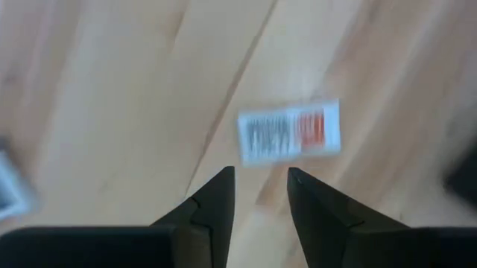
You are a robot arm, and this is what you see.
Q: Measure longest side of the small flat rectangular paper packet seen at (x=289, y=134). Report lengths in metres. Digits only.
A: 0.064
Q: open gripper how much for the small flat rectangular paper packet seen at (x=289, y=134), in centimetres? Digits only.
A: 3.3
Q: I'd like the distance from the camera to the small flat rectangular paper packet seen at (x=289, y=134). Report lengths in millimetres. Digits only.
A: 152
